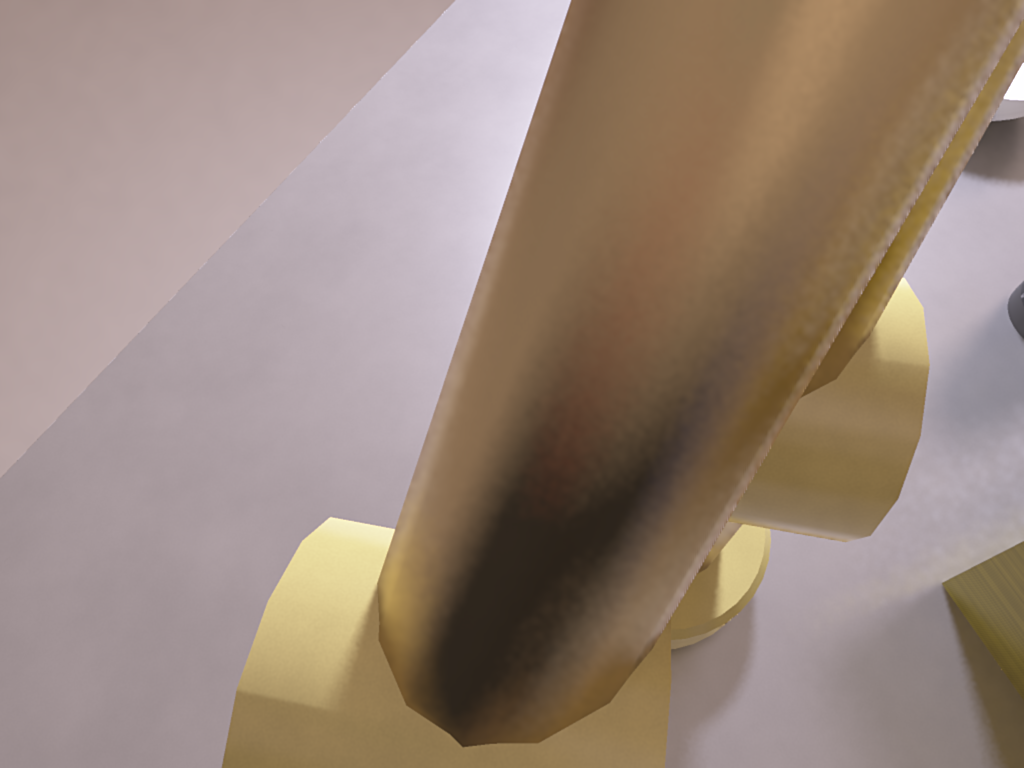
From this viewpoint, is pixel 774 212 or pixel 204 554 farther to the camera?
pixel 204 554

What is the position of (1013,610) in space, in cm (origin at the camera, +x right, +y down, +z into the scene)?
(24.2, 10.9, 35.0)

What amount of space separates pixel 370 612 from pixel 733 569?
23.7 centimetres

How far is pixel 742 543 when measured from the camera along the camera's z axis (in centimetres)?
36.9

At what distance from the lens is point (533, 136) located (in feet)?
0.44

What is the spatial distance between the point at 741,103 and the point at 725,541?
25.0cm

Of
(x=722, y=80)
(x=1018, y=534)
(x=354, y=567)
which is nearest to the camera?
(x=722, y=80)

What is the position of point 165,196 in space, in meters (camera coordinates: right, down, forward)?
(-0.877, -0.474, 1.831)

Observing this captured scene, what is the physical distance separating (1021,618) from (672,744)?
17.8 centimetres

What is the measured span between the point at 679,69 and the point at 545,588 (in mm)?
96

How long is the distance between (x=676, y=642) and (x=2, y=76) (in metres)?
2.51

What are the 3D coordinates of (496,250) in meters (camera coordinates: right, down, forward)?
(-0.003, -0.026, 0.142)

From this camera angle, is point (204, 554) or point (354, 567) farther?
point (204, 554)

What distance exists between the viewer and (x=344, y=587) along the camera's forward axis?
0.609ft

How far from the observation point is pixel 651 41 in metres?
0.11

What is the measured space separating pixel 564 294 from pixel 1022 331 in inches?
18.66

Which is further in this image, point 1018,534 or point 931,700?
point 1018,534

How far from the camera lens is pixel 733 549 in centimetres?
36.8

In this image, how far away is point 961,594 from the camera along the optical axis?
38.1 cm

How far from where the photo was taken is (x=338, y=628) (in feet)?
0.58

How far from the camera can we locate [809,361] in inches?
5.11

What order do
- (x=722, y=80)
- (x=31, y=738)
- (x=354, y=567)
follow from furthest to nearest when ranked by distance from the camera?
(x=31, y=738), (x=354, y=567), (x=722, y=80)

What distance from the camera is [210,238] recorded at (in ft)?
5.78
